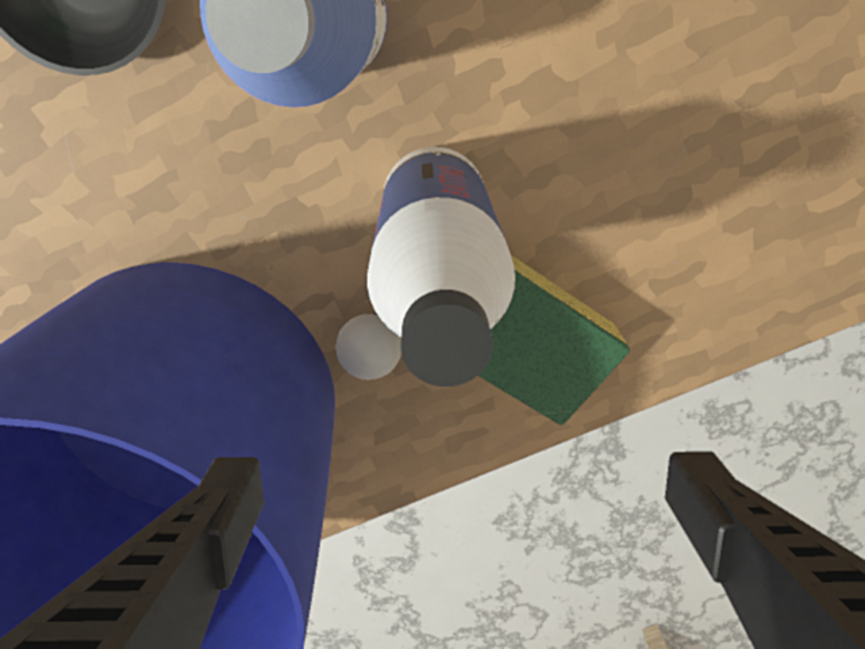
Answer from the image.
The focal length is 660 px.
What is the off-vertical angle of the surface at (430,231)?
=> 24 degrees
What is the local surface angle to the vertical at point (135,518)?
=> 4 degrees
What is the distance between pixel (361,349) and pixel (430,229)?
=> 5.9 inches
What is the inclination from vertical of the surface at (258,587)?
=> 2 degrees
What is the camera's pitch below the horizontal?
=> 65 degrees
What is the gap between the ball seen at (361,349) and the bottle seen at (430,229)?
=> 1.8 inches
